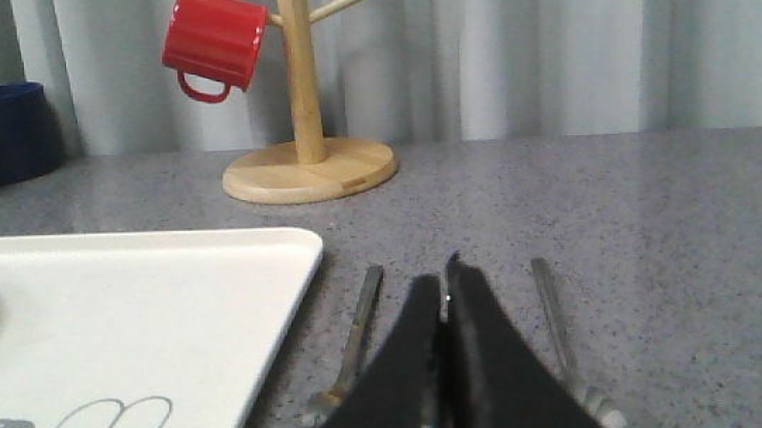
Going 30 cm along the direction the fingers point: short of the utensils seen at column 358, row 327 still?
no
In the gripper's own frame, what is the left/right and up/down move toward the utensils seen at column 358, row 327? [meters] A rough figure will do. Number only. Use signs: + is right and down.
(-0.04, 0.15)
